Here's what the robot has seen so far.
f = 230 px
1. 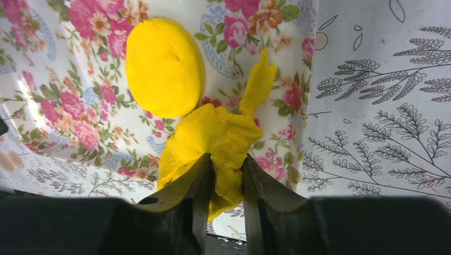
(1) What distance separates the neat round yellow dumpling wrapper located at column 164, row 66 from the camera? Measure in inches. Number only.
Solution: 5.8
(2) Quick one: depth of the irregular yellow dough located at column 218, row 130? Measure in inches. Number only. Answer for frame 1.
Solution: 5.6
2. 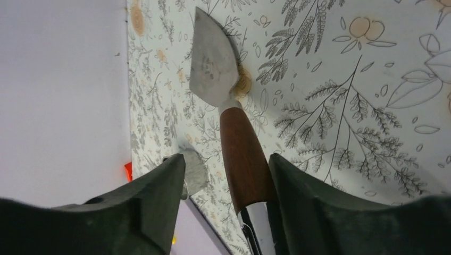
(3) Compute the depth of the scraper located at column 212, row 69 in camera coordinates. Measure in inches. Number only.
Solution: 9.0
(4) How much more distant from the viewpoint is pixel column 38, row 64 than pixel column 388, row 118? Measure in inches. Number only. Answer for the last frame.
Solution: 7.8
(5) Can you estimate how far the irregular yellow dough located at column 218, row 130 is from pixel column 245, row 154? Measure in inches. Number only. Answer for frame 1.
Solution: 0.9
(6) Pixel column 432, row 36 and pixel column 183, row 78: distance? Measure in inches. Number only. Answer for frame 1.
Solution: 5.1
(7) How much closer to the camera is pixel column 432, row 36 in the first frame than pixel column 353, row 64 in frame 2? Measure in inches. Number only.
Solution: 1.2
